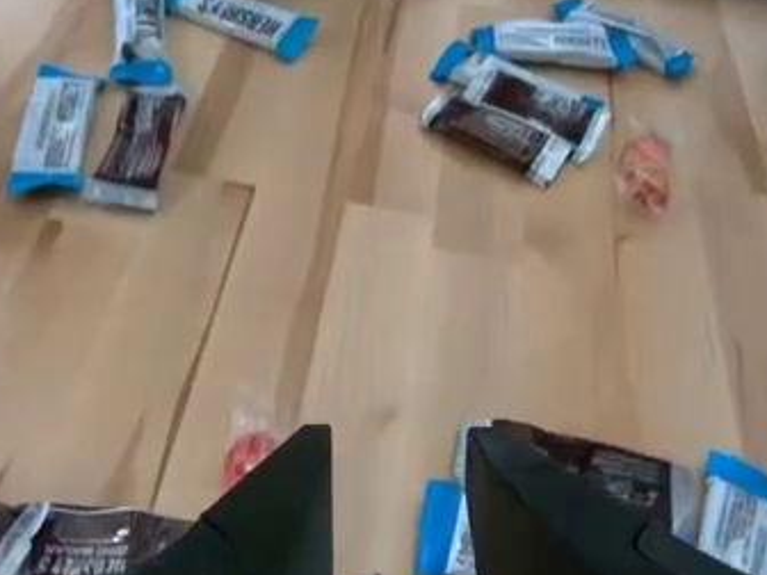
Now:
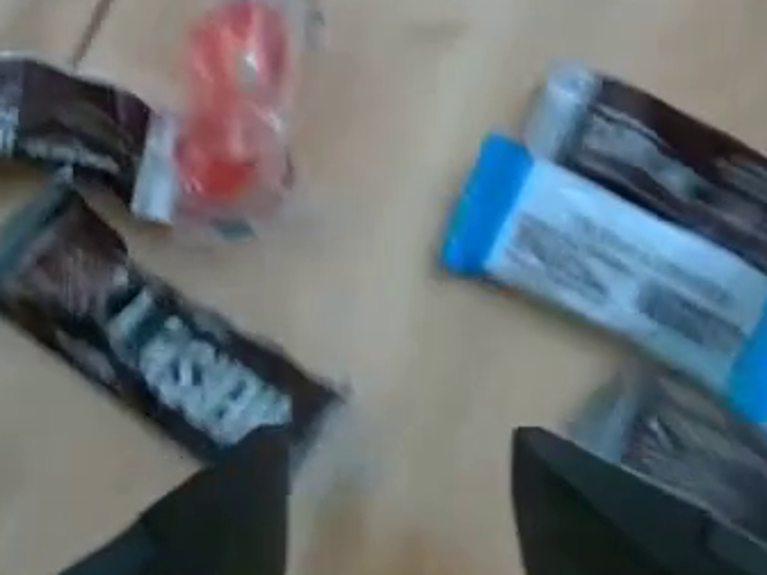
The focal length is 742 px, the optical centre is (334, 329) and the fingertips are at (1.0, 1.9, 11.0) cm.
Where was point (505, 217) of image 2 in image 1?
[452, 535]
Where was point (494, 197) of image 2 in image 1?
[441, 523]
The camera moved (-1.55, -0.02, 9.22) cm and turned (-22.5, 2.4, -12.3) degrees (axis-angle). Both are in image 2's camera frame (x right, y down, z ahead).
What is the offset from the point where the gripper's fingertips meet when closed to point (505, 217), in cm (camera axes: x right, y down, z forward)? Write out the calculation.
In image 1: (452, 535)
Lens distortion: small
Corrected for the turn = (452, 535) rotated by (22.5, -2.4, 12.3) degrees = (403, 256)
Parallax in x = 403 - 505 = -102 px
Pixels from centre = 403 - 334 = 69 px
Depth = (focal length * move right - pixels from centre * move ahead) / parallax = (742 * (-1.55) - 69 * 9.22) / (-102) = (-1150.1 - 636.18) / (-102) = -1786.28 / (-102) = 17.5 cm
Right of the camera = (x - centre x) * depth / focal length = (505 - 334) * 17.5 / 742 = 4.0 cm
Down from the camera = (y - centre y) * depth / focal length = (217 - 329) * 17.5 / 742 = -2.6 cm
Offset = (right, down, depth) - fingertips = (4.0, -2.6, 17.5) - (1.0, 1.9, 11.0) = (3.0, -4.5, 6.5) cm
If I closed now, would that point be between the fingertips? no
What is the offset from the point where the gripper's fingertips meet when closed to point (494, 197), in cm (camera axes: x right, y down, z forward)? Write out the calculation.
In image 1: (441, 523)
Lens distortion: small
Corrected for the turn = (441, 523) rotated by (22.5, -2.4, 12.3) degrees = (395, 243)
Parallax in x = 395 - 494 = -99 px
Pixels from centre = 395 - 334 = 61 px
Depth = (focal length * move right - pixels from centre * move ahead) / parallax = (742 * (-1.55) - 61 * 9.22) / (-99) = (-1150.1 - 562.42) / (-99) = -1712.52 / (-99) = 17.3 cm
Right of the camera = (x - centre x) * depth / focal length = (494 - 334) * 17.3 / 742 = 3.7 cm
Down from the camera = (y - centre y) * depth / focal length = (197 - 329) * 17.3 / 742 = -3.1 cm
Offset = (right, down, depth) - fingertips = (3.7, -3.1, 17.3) - (1.0, 1.9, 11.0) = (2.7, -5.0, 6.3) cm
If I closed now, would that point be between the fingertips? no
